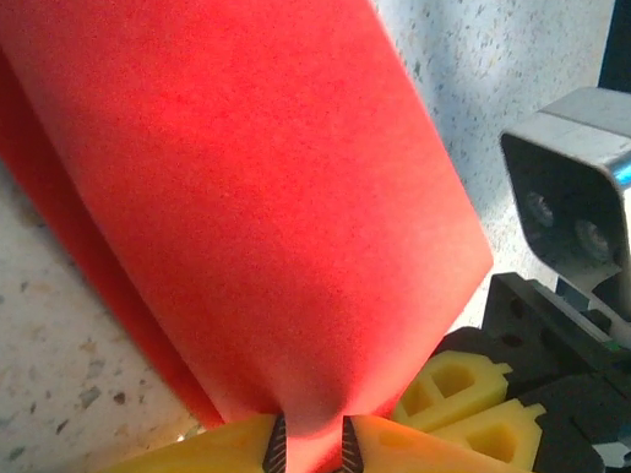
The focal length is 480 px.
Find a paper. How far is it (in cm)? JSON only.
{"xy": [222, 178], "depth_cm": 6.8}
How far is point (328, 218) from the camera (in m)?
0.076
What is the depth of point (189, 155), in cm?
6.4
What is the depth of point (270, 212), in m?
0.072
